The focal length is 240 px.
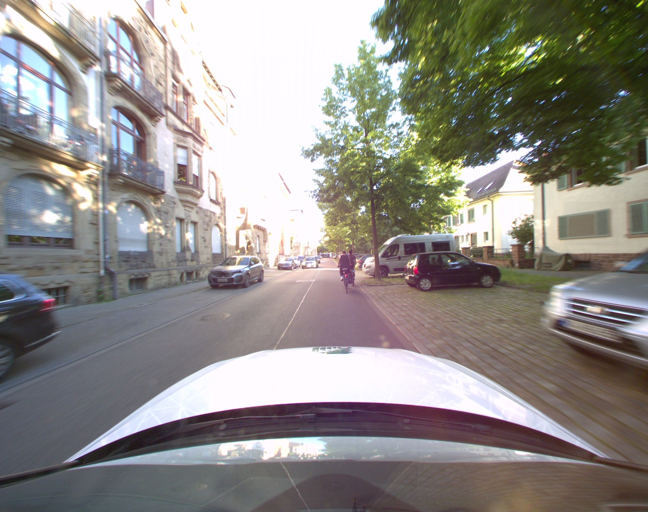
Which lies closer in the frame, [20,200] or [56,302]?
[56,302]

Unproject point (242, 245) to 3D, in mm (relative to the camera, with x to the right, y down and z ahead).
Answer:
(-8245, -840, 23353)

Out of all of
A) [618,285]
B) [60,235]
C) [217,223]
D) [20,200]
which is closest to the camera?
[618,285]

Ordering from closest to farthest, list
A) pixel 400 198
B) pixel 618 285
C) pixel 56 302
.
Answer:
1. pixel 618 285
2. pixel 56 302
3. pixel 400 198

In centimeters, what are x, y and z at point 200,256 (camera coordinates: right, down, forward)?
(-809, 10, 1533)

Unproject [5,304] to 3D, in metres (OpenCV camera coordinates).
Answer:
(-4.32, 0.66, 3.25)

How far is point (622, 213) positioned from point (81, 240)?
21.9 metres

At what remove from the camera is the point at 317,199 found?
443 inches

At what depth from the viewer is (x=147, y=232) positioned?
36.6 feet

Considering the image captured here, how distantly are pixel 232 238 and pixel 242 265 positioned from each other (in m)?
8.86

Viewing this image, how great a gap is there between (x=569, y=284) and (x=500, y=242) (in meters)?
23.4

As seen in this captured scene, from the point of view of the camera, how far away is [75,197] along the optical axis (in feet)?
25.8

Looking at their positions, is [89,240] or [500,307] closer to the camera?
[500,307]

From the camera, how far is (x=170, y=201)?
12.5 meters

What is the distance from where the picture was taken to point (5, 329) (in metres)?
3.16

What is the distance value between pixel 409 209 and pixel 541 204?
10.5 m

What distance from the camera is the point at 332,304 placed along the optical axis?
7.42 meters

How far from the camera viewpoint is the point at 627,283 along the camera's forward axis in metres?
2.66

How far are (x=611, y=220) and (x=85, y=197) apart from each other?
21.9 meters

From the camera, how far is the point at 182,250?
1367 centimetres

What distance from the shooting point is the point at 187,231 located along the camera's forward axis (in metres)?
14.1

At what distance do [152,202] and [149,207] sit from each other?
32 cm

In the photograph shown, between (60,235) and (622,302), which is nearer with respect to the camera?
(622,302)
